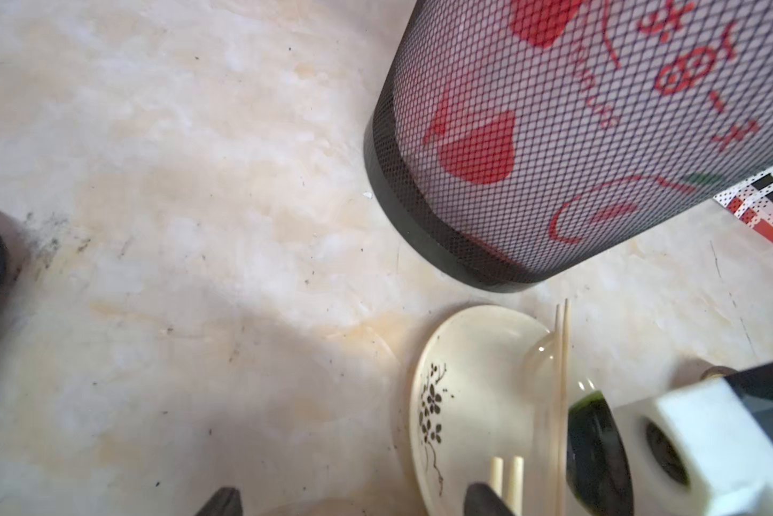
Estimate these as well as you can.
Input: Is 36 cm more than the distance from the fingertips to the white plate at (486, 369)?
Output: yes
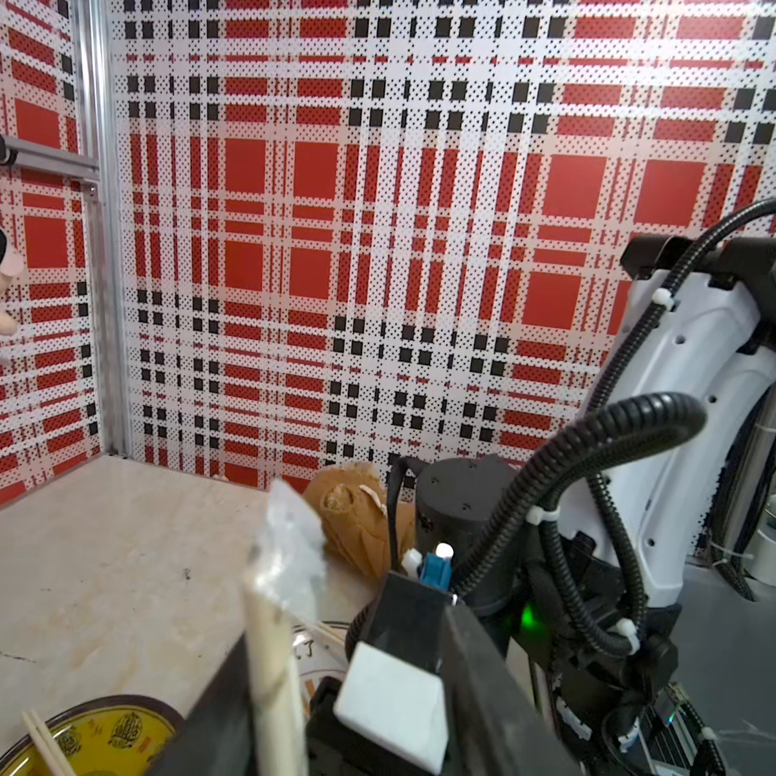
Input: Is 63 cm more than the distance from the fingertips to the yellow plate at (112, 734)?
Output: yes
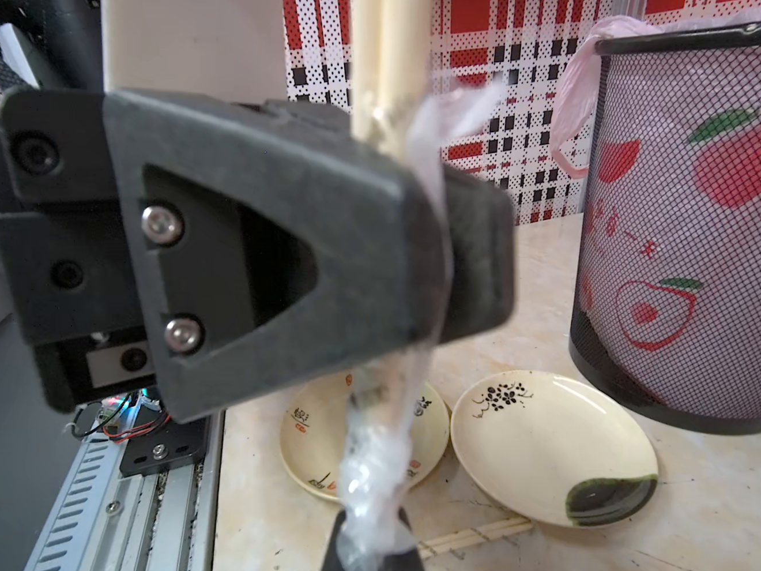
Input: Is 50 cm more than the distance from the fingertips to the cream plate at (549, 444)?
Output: yes
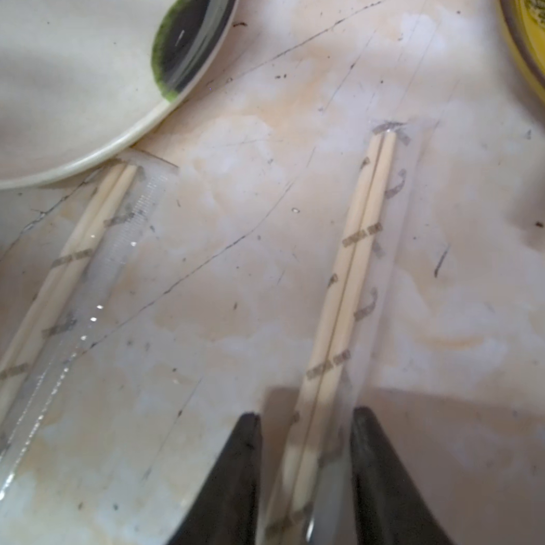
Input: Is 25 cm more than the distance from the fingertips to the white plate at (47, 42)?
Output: yes
